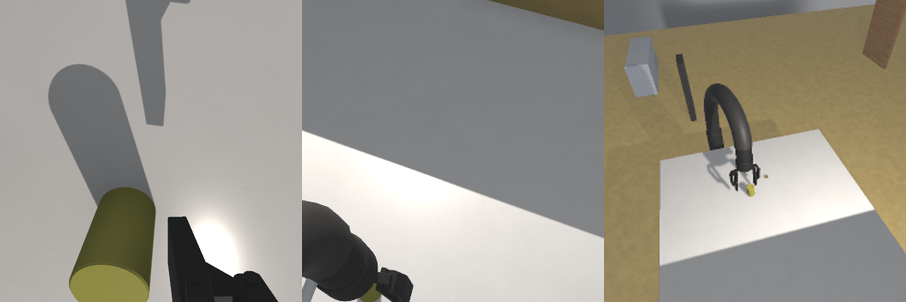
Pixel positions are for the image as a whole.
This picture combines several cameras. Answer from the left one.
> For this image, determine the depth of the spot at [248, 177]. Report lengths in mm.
138
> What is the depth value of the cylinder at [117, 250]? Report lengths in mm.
106
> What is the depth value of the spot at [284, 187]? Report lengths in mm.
139
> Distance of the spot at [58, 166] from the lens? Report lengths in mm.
143
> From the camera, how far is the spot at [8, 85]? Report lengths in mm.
124
